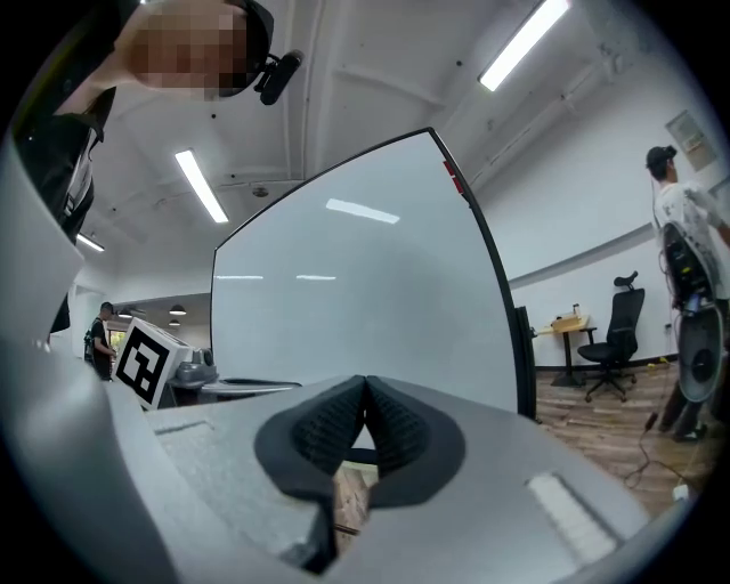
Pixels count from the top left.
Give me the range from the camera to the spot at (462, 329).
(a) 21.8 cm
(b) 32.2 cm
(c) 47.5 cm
(b) 32.2 cm
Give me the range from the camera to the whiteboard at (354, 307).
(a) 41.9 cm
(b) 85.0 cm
(a) 41.9 cm
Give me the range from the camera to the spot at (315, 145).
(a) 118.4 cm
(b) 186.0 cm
(b) 186.0 cm
